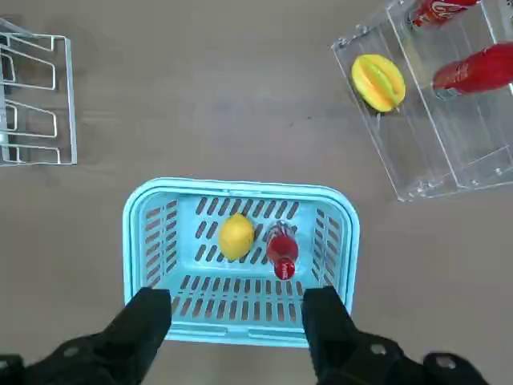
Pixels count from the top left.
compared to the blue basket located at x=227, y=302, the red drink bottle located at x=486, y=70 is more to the right in this shot.
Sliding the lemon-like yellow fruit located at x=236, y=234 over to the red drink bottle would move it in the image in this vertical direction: up.
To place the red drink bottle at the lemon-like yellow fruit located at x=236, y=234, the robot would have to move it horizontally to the left in the image.
